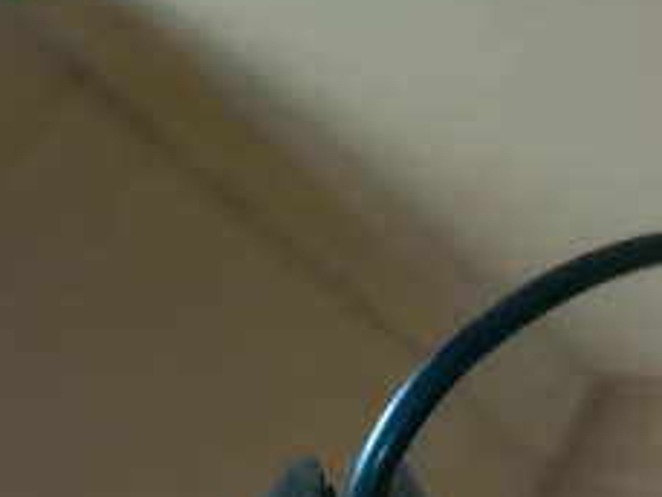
Input: Who is nearer to the camera, the surface at (x=435, y=114) or the surface at (x=215, y=403)?
Output: The surface at (x=435, y=114)
Input: Which is more close to camera, the surface at (x=166, y=56) or the surface at (x=625, y=232)?
Output: The surface at (x=625, y=232)
Input: Depth estimate for the surface at (x=99, y=47), please. Measure in millimetres.
Output: About 849 millimeters
Input: how far away is the surface at (x=380, y=111) from the camera in this shot
Measure in millimetres.
Output: About 796 millimeters
Input: Judging from the image, how far is the surface at (x=99, y=47) from the surface at (x=435, y=114)? Measure in millimetres.
Output: About 321 millimeters
Input: Range to the surface at (x=611, y=82)? Measure in millimetres.
Output: About 584 millimeters
Input: Measure the straight-line distance from the surface at (x=380, y=111) to the surface at (x=166, y=56). Measure in millimetres.
Output: About 219 millimeters
